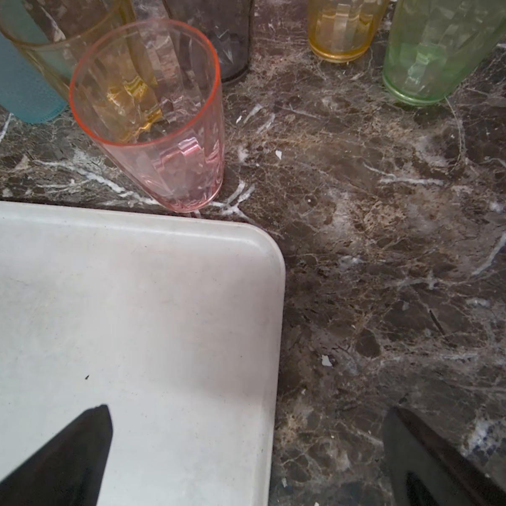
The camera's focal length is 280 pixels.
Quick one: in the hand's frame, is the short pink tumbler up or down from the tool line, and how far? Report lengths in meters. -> Estimate: 0.098 m up.
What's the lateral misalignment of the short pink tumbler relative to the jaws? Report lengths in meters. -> From here, 0.078 m left.
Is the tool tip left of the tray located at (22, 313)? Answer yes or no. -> No.
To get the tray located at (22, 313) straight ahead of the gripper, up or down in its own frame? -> You'd move down.
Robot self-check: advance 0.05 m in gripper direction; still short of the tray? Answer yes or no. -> Yes.
